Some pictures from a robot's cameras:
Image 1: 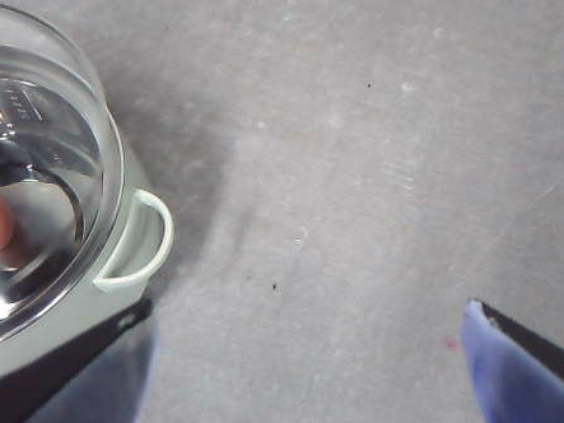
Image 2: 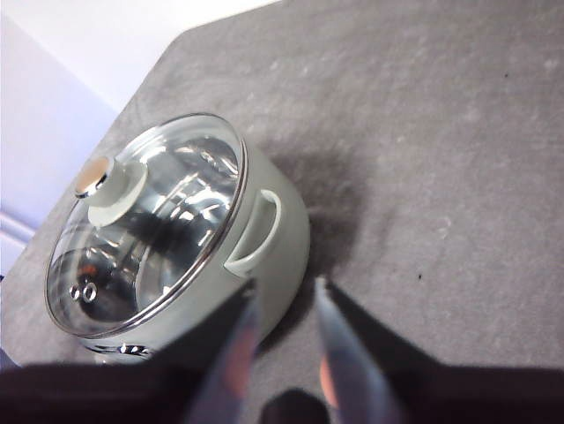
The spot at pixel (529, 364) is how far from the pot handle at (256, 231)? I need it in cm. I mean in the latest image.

about 21.8 centimetres

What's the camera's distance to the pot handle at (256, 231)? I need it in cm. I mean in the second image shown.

about 32.2 centimetres

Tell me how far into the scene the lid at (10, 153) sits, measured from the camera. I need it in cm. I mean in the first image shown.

about 49.8 centimetres

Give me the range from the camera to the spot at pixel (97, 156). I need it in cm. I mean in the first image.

about 43.1 centimetres

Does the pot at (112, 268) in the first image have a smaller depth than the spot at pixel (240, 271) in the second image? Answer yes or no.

no

